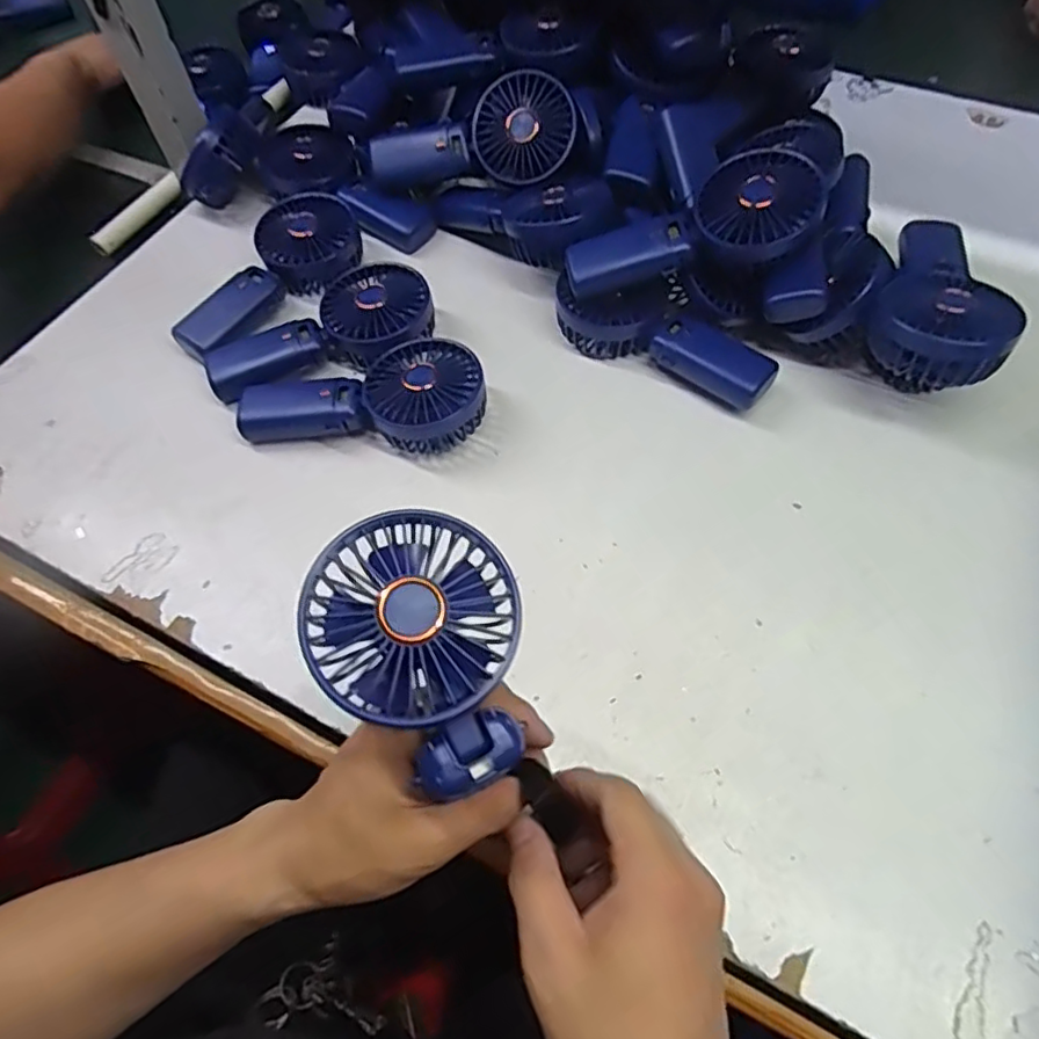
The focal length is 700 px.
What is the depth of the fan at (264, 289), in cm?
58.7
